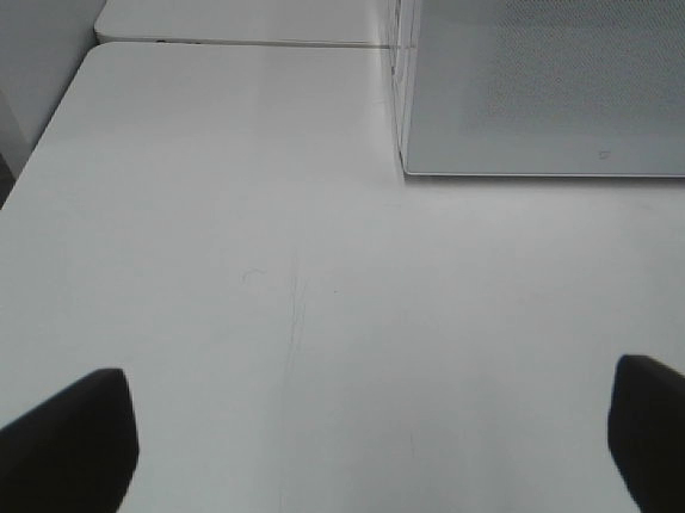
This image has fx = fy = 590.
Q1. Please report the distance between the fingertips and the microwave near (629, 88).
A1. Estimated at 0.441 meters.

